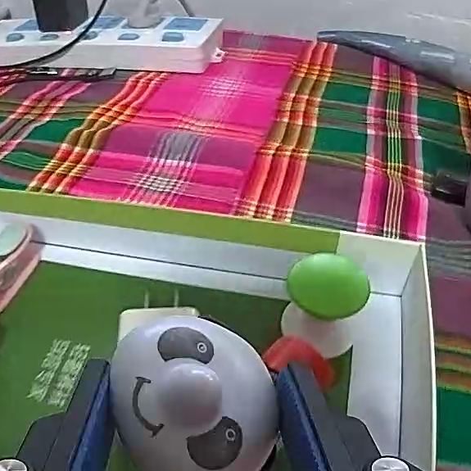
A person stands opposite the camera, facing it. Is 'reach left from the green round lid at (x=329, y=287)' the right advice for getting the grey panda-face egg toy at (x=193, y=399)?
no

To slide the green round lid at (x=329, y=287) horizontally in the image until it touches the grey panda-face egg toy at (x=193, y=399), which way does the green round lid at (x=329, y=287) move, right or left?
left

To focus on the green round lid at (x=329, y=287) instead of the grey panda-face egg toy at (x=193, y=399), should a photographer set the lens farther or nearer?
farther

